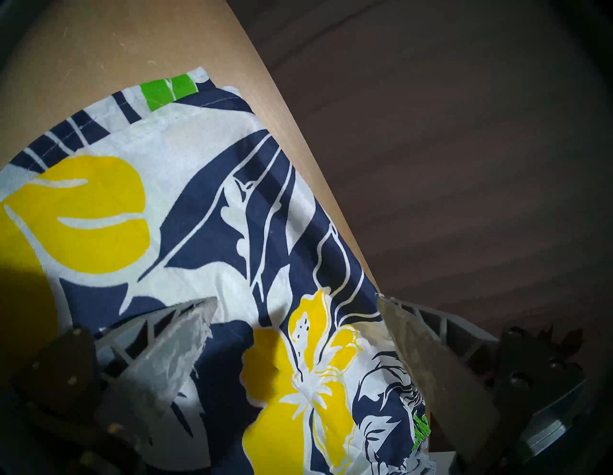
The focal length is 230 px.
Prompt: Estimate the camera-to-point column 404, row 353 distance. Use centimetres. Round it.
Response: Approx. 9 cm

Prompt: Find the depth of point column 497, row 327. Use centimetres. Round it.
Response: Approx. 107 cm

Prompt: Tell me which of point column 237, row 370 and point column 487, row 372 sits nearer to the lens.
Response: Point column 487, row 372

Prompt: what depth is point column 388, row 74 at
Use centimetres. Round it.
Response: Approx. 64 cm

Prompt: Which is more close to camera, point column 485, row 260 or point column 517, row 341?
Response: Point column 517, row 341

